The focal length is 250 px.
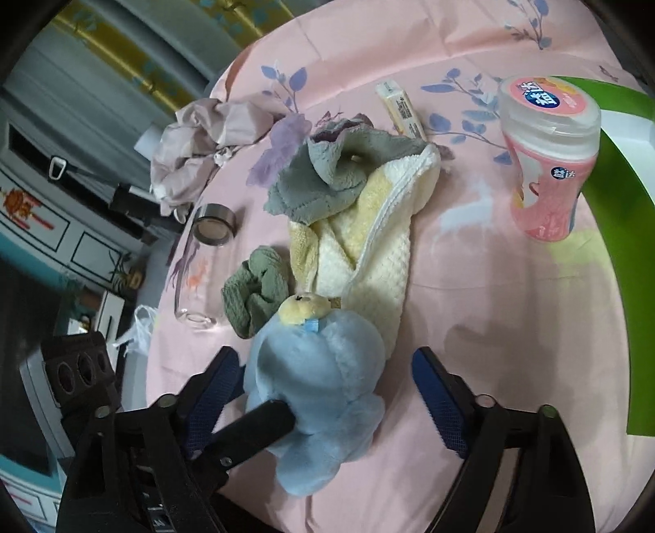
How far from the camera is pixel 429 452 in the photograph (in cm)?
11.8

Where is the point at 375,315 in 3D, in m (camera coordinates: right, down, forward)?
(0.034, 0.024, 0.168)

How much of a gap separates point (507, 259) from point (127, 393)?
2148 mm

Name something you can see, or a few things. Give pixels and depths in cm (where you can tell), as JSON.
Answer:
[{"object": "green tray", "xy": [614, 204]}, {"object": "pink jar", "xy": [549, 163]}, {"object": "blue plush toy", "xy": [315, 389], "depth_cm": 10.7}]

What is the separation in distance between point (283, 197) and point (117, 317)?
2027mm

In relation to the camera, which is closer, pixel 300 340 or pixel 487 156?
pixel 300 340

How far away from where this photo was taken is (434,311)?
0.518 ft

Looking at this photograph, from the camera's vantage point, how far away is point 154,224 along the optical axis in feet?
3.553

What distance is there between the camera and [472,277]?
0.499 ft

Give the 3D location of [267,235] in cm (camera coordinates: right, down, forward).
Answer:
(-7.1, -5.5, 30.0)

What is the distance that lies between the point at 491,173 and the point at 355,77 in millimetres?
388

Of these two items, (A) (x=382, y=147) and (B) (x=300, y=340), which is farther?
(A) (x=382, y=147)

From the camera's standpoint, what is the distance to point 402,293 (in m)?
0.167

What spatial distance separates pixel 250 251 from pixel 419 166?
0.230m

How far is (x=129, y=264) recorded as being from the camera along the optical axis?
1715 mm

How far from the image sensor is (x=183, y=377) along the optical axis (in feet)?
0.895

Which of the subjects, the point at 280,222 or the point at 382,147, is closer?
the point at 382,147

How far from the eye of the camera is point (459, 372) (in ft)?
0.434
